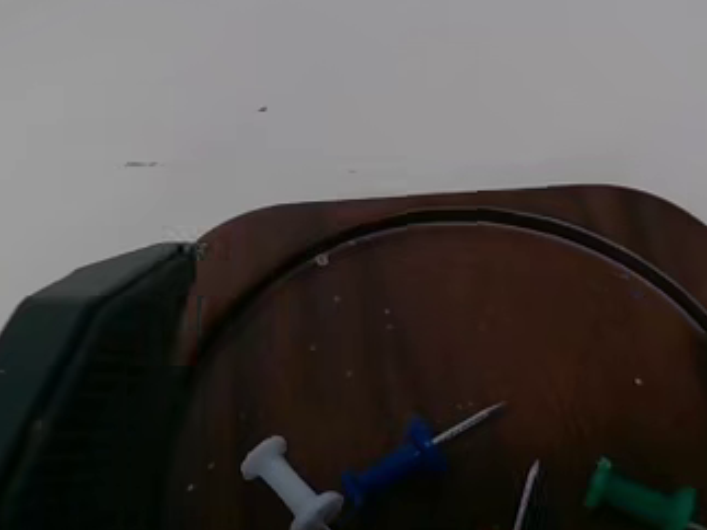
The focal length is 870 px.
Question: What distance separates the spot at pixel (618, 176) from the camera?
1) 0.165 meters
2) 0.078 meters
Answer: 1

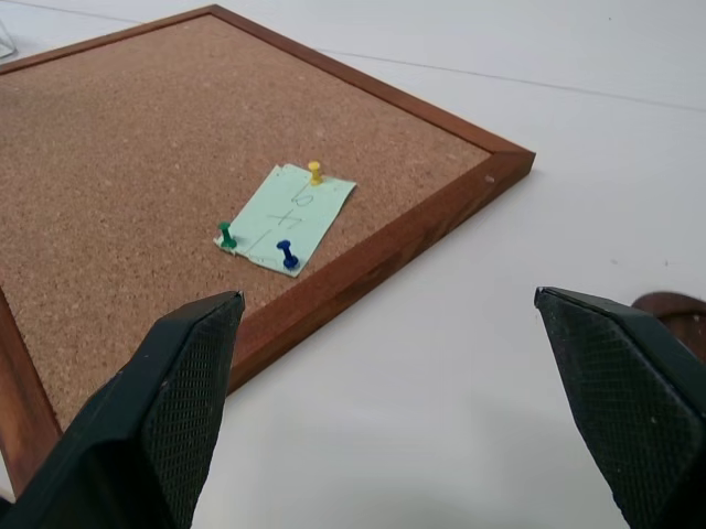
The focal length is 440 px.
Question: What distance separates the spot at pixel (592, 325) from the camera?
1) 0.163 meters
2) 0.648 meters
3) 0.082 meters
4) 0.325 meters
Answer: 3

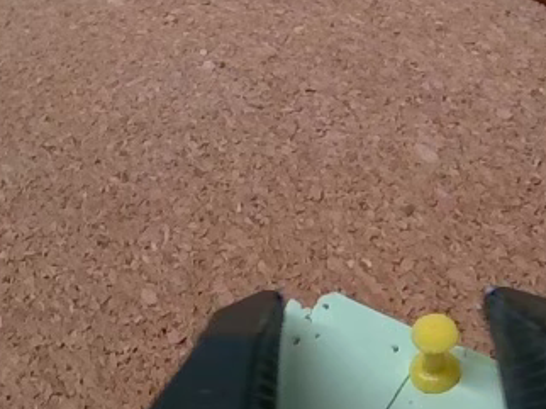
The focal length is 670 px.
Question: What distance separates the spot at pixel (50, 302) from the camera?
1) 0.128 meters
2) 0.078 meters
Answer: 1

